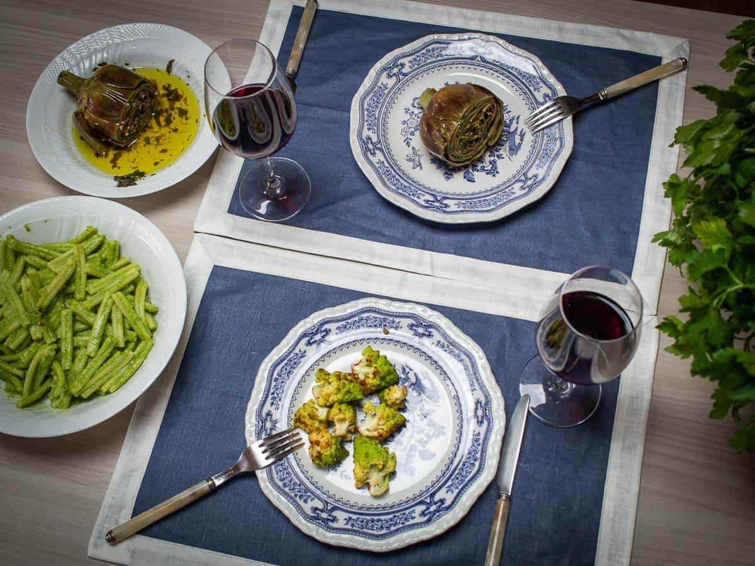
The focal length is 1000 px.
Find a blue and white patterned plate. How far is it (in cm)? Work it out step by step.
Location: (420, 448)
Endpoints: (366, 549), (402, 302)
Span in pixels = sqrt((402 - 366)**2 + (549 - 302)**2) = 250 px
Actual span ~ 23.3 cm
Distance = focal length * actual span / span in pixels = 1000 * 23.3 / 250 = 93.2 cm
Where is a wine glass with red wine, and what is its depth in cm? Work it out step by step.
Location: (256, 127)
Endpoints: (231, 39), (283, 219)
Span in pixels = sqrt((283 - 231)**2 + (219 - 39)**2) = 187 px
Actual span ~ 19.1 cm
Distance = focal length * actual span / span in pixels = 1000 * 19.1 / 187 = 102.1 cm
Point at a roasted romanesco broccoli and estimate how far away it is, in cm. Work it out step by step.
Location: (372, 465)
Endpoints: (365, 437), (380, 494)
Span in pixels = sqrt((380 - 365)**2 + (494 - 437)**2) = 59 px
Actual span ~ 5.4 cm
Distance = focal length * actual span / span in pixels = 1000 * 5.4 / 59 = 91.5 cm
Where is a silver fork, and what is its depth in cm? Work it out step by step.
Location: (209, 484)
Endpoints: (106, 540), (298, 434)
Span in pixels = sqrt((298 - 106)**2 + (540 - 434)**2) = 219 px
Actual span ~ 20.4 cm
Distance = focal length * actual span / span in pixels = 1000 * 20.4 / 219 = 93.2 cm
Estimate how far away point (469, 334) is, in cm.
98.4
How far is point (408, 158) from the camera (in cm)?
105.6
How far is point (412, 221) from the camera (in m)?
1.04
